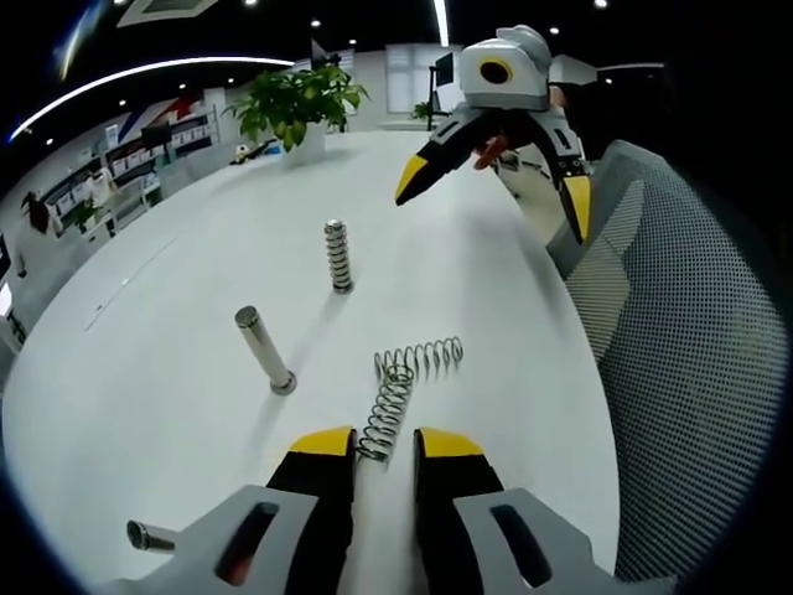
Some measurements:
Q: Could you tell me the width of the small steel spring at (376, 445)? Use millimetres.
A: Approx. 17 millimetres.
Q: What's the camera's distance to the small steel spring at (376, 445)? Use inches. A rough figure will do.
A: Approx. 5 inches.
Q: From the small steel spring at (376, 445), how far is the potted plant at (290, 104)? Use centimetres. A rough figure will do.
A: Approx. 76 centimetres.
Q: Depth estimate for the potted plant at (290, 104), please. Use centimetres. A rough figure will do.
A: Approx. 50 centimetres.
